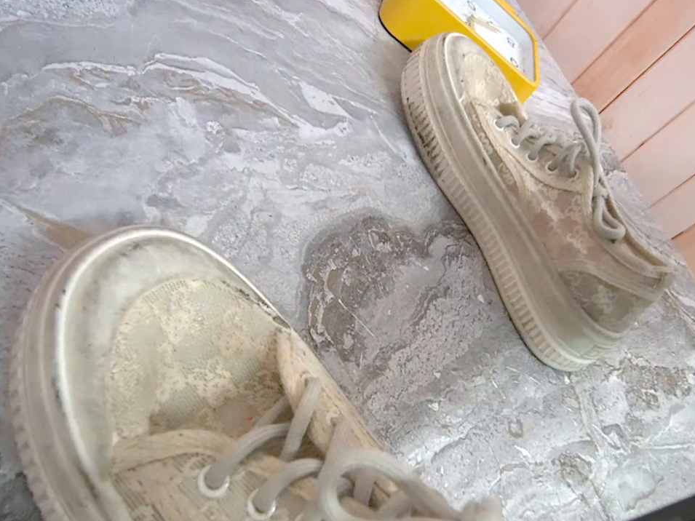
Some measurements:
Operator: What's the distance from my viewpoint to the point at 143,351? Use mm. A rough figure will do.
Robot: 152 millimeters
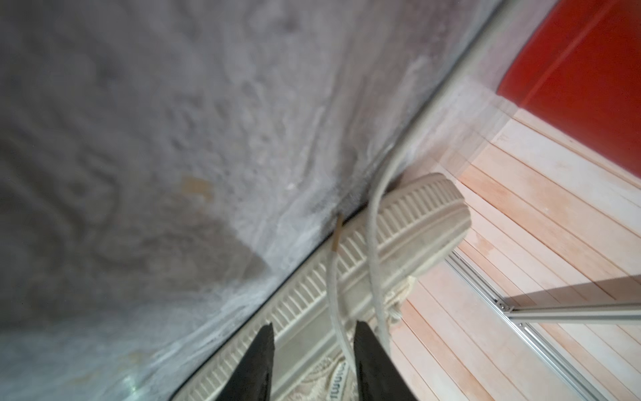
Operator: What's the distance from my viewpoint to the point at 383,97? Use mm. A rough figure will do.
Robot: 66 millimeters
